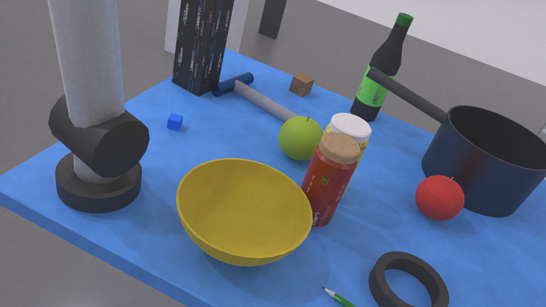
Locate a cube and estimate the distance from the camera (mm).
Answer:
(301,84), 922 mm

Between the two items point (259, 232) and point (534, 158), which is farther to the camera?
point (534, 158)

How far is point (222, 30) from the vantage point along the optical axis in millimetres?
783

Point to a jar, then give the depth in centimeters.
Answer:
[329, 175], 55.3 centimeters

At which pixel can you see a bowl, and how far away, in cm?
[243, 211], 59.9 cm

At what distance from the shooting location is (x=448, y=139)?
29.40 inches

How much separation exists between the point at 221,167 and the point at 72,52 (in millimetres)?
251

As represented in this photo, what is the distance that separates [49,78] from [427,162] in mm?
2258

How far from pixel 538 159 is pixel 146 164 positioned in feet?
2.331

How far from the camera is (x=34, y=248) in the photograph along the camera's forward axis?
150.3cm

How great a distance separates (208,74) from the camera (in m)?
0.815

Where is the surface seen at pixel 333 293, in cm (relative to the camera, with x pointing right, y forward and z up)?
(7.6, 52.1, -17.5)

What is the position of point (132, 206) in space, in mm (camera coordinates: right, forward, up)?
(-190, 563, -71)

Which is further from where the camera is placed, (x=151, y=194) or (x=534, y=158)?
(x=534, y=158)

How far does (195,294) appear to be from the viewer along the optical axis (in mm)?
481

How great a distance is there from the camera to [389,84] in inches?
30.74

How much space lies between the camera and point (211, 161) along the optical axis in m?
0.580

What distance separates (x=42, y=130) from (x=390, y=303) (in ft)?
6.476

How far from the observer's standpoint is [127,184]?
21.42 inches

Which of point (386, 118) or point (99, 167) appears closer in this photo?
point (99, 167)
